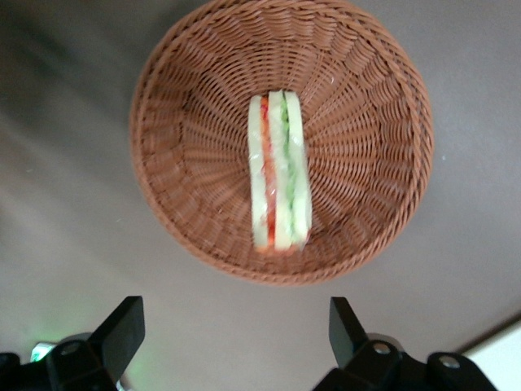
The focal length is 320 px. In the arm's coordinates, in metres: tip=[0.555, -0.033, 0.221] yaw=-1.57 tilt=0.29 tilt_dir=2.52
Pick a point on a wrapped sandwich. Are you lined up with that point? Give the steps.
Wrapped sandwich: at (279, 169)
Where the gripper would land: (269, 212)
Offset right in the image ≈ 0.005 m
Offset up in the image ≈ 0.029 m
Image right, in the arm's axes = (cos(yaw), sin(yaw)) = (cos(-1.57), sin(-1.57)) = (0.001, -1.000)
Image up, in the arm's axes = (-sin(yaw), cos(yaw)) = (1.000, 0.001)
Move = offset right × image right + offset up × image up = 0.005 × (0.001, -1.000) + 0.029 × (1.000, 0.001) = (0.029, -0.005) m
New position = tip + move = (0.555, -0.033) + (0.029, -0.005) = (0.584, -0.038) m
Length of the move = √(0.029² + (-0.005)²) = 0.029 m
Lined up (within 0.02 m)? 0.029 ≥ 0.02, so no
